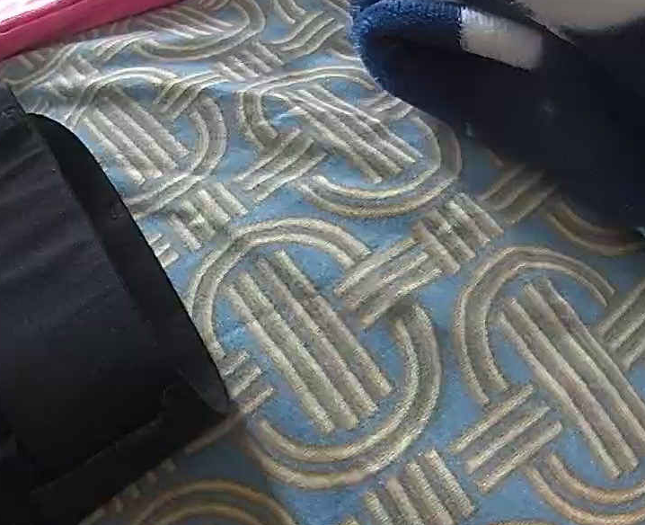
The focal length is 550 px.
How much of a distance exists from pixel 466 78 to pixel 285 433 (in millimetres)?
133

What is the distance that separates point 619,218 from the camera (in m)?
0.17

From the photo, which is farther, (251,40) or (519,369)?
(251,40)

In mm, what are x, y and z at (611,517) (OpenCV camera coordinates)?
(88, 64, 132)

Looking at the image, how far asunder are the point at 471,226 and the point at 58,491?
0.15 meters

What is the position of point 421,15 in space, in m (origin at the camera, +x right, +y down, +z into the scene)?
(0.038, -0.086, 0.178)

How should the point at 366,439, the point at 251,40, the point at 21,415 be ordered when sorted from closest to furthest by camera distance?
the point at 21,415
the point at 366,439
the point at 251,40

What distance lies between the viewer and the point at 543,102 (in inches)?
6.78

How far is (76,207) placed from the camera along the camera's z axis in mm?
163

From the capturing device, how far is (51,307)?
140 mm

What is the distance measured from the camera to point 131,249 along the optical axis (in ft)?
0.61

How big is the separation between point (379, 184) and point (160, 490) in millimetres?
125

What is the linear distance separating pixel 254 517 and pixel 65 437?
2.27 inches

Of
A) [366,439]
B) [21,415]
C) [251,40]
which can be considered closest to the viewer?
[21,415]

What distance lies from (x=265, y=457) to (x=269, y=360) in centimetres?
3.0

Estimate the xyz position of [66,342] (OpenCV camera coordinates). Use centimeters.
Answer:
(-6.6, 2.0, 13.3)

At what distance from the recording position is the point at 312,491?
145mm

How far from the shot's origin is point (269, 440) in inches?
6.03

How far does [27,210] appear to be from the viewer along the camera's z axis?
16.6 cm

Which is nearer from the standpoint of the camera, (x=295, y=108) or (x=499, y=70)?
(x=499, y=70)

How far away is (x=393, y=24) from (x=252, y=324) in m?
0.12

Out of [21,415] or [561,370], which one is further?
[561,370]

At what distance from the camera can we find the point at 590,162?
6.71 inches
